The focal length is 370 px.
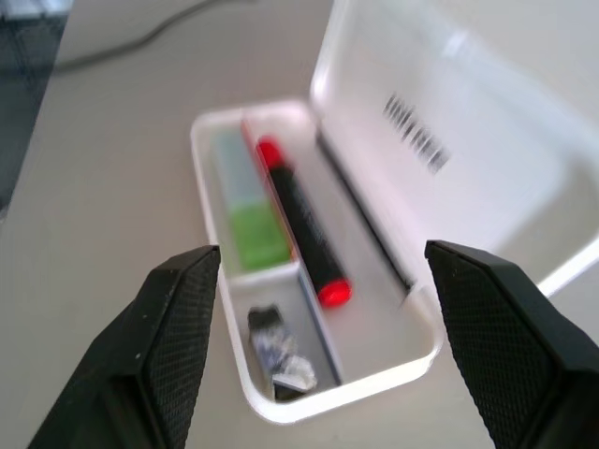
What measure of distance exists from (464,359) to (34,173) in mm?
273

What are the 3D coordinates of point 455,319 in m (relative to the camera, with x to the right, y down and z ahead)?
(0.038, 0.023, 0.087)

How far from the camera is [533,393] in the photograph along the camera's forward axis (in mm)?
61

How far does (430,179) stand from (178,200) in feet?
0.480

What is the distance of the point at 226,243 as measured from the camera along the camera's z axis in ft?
0.667

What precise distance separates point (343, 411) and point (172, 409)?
104mm

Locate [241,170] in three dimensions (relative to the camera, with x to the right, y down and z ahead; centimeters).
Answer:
(-3.3, -3.3, 23.3)

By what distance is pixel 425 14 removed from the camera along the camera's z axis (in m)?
0.155

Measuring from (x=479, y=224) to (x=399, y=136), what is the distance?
0.066 meters

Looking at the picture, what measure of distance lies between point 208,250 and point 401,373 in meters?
0.100

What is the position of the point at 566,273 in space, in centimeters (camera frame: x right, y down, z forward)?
(8.3, 1.5, 11.2)

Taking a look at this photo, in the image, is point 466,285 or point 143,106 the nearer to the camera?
point 466,285

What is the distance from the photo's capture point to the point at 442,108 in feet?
0.510

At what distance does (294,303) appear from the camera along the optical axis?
0.180m

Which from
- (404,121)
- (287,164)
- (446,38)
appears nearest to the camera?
(446,38)

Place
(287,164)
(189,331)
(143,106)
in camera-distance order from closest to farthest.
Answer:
(189,331), (287,164), (143,106)

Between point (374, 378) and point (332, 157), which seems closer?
point (374, 378)

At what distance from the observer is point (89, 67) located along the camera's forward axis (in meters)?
0.331

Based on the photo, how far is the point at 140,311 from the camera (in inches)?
2.65

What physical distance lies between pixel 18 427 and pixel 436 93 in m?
0.219

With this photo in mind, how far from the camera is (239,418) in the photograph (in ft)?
0.490

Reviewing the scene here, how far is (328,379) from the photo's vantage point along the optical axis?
158 mm
